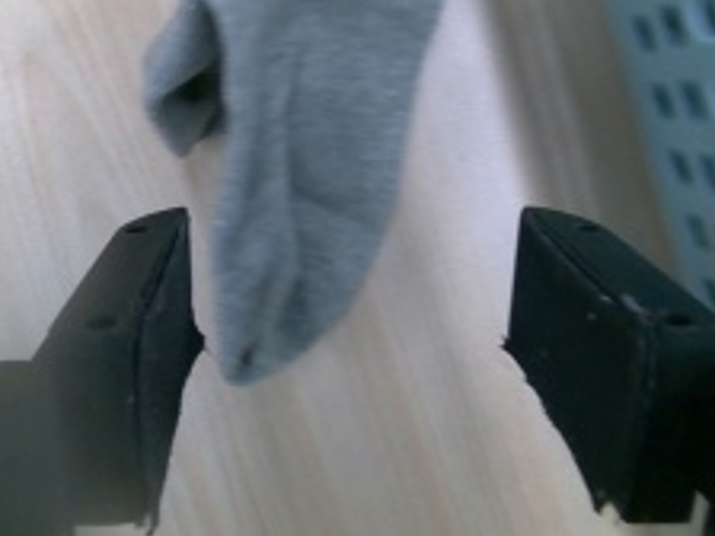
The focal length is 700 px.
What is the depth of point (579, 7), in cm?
17.0
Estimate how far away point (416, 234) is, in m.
0.182
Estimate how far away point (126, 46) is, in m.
0.182
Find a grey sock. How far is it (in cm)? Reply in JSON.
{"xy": [295, 151], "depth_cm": 17.1}
